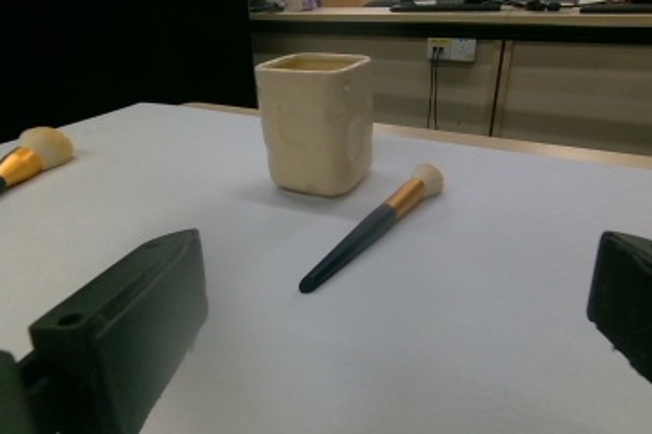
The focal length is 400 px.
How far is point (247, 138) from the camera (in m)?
0.487
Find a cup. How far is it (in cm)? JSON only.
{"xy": [314, 85], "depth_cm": 29.4}
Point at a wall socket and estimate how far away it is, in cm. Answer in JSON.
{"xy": [457, 49], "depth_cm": 141.4}
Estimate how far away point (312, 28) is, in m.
1.342
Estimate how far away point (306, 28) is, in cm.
135.0
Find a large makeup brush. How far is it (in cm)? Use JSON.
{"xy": [422, 185], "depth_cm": 33.1}
